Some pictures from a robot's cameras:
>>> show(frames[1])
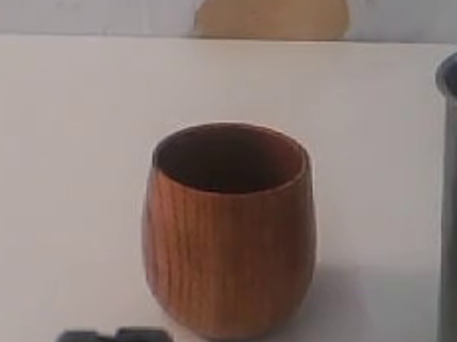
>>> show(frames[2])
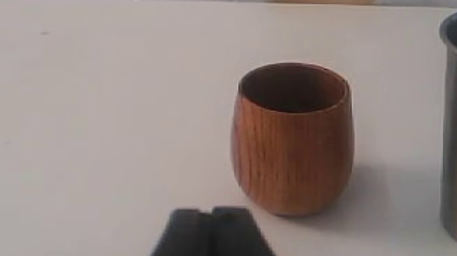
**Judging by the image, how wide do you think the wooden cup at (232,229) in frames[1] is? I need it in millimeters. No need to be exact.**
Around 73 millimeters across.

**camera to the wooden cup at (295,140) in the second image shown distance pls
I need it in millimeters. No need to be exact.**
Maybe 395 millimeters.

